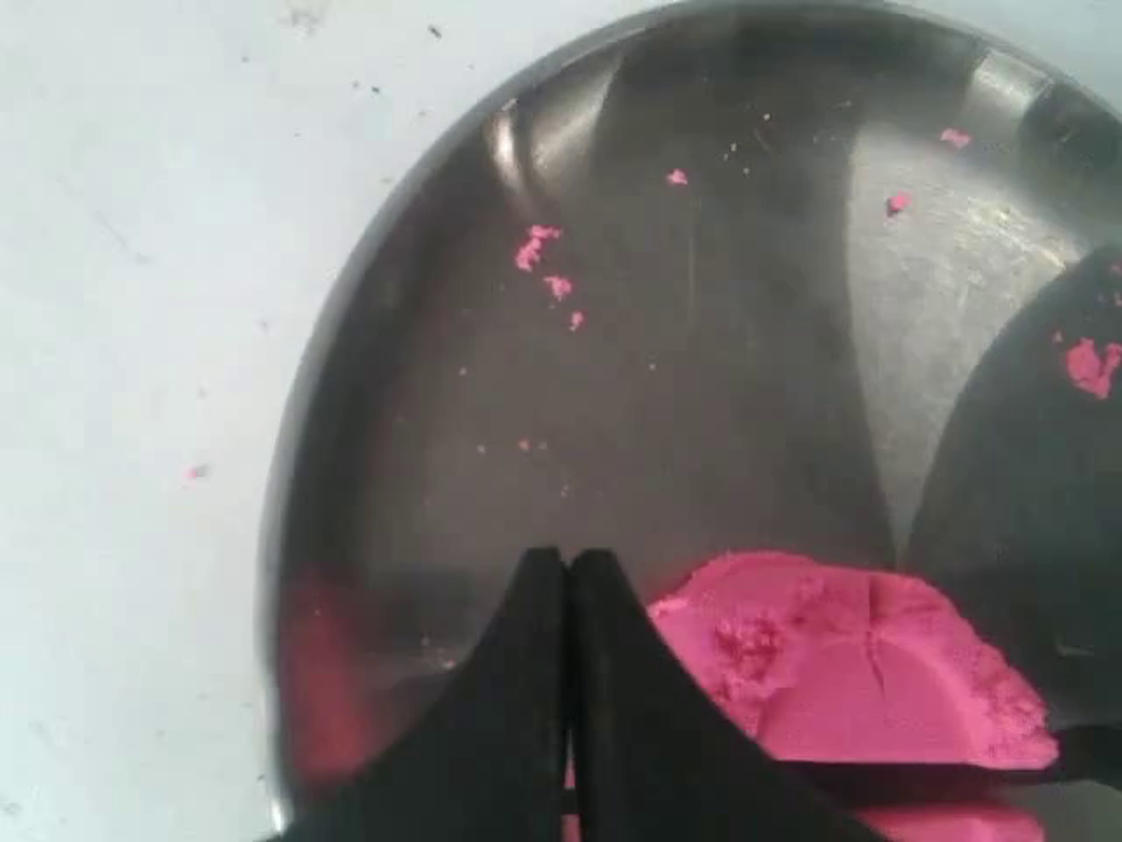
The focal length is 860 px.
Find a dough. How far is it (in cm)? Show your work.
Pixel: (842, 658)
Endpoints: (851, 764), (857, 569)
Apparent size = √((857 - 851)² + (764 - 569)²) = 195 px
Actual size ≈ 3.1 cm
Distance = focal length × actual size / apparent size = 860 × 3.1 / 195 = 13.7 cm
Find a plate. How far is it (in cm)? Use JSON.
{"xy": [421, 316], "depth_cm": 17.2}
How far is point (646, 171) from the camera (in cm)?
19.8
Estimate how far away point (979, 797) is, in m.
0.147
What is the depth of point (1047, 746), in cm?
14.8
